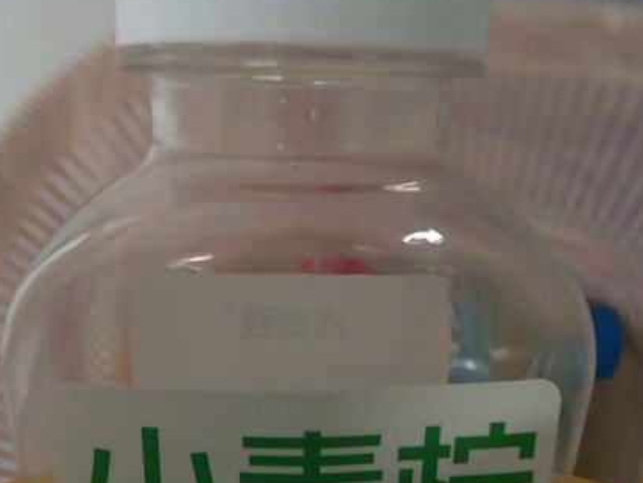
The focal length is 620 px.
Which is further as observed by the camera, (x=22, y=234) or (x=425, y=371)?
(x=22, y=234)

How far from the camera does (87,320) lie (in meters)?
0.060

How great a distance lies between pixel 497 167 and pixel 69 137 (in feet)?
0.458

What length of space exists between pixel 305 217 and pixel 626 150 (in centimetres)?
15.8

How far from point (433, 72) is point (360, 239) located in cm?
2.1

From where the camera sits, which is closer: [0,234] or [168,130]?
[168,130]

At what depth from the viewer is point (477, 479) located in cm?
5.9

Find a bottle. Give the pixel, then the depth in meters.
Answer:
(305, 371), 0.056 meters

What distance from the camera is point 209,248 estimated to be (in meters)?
0.062

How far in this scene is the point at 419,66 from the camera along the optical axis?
0.222ft

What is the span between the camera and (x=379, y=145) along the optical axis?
0.070 metres

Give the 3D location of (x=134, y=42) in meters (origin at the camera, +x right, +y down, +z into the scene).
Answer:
(-0.021, -0.022, 0.068)

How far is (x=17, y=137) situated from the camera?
6.97 inches

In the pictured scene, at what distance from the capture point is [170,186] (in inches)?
2.71

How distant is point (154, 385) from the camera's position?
0.056 metres

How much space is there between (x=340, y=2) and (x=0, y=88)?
403 millimetres

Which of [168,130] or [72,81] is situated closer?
[168,130]

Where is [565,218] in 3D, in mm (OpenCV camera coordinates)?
(88, -8, 227)
